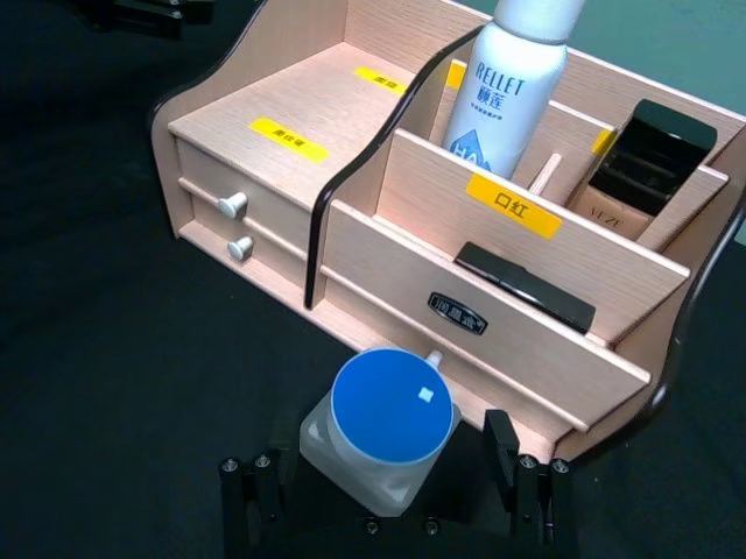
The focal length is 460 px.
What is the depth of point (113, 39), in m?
0.461
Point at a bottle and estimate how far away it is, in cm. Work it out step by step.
Location: (519, 55)
Edges: (470, 64), (552, 91)
Size in the image = sqrt((552 - 470)**2 + (91 - 64)**2) = 86 px
Real size ~ 4.0 cm
Distance from the camera = focal length * real size / size in the image = 460 * 4.0 / 86 = 21.4 cm
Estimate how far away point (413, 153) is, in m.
0.246
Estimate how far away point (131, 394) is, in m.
0.236
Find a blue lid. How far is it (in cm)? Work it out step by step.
Location: (392, 410)
Edges: (331, 405), (451, 405)
Size in the image = 451 - 331 = 120 px
Real size ~ 5.2 cm
Distance from the camera = focal length * real size / size in the image = 460 * 5.2 / 120 = 19.9 cm
